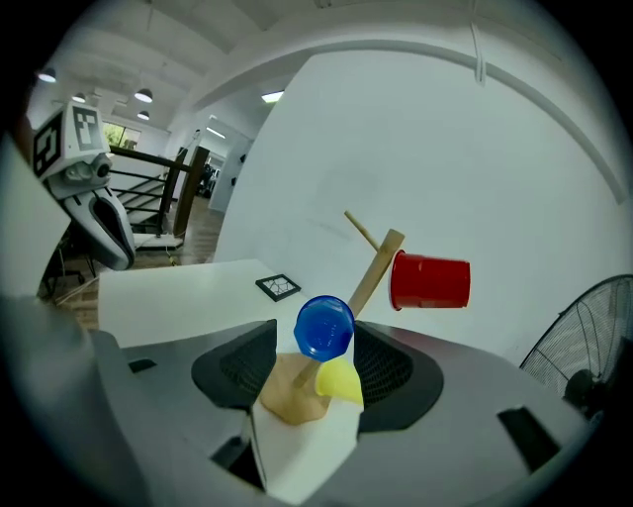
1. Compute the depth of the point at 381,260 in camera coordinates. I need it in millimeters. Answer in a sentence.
It's roughly 172 millimeters from the lens.
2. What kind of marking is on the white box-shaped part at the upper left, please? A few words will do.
Black-and-white square fiducial markers
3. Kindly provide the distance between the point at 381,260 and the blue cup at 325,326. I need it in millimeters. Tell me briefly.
116 millimeters
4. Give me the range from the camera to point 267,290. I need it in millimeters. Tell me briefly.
Estimated at 502 millimeters.
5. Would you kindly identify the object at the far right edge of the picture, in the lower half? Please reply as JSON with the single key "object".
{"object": "fan"}
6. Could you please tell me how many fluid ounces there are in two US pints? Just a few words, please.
32 US fluid ounces
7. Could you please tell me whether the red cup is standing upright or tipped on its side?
The red cup is tipped on its side.
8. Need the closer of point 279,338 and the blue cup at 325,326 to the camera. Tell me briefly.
Closer: the blue cup at 325,326
